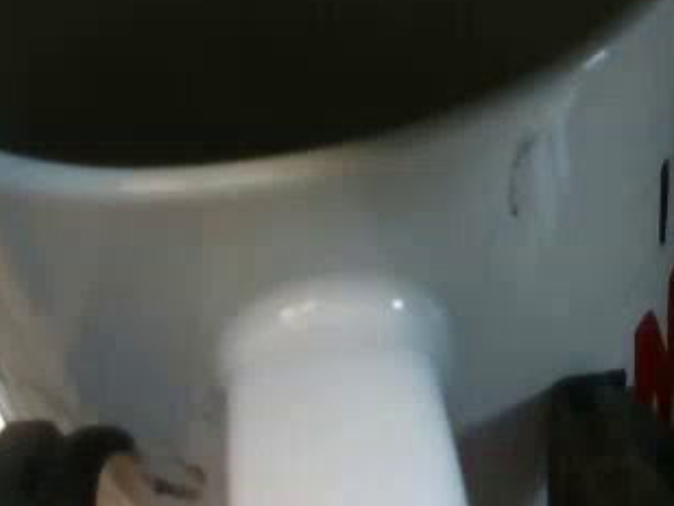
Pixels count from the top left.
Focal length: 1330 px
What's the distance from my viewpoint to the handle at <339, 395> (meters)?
Roughly 0.090 meters from the viewpoint.

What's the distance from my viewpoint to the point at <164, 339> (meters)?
Roughly 0.099 meters from the viewpoint.

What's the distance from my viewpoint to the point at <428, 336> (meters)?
Roughly 0.095 meters from the viewpoint.

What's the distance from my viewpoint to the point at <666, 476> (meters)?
Roughly 0.093 meters from the viewpoint.

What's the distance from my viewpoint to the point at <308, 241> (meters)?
Roughly 0.090 meters from the viewpoint.

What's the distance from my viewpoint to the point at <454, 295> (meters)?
Roughly 0.100 meters from the viewpoint.

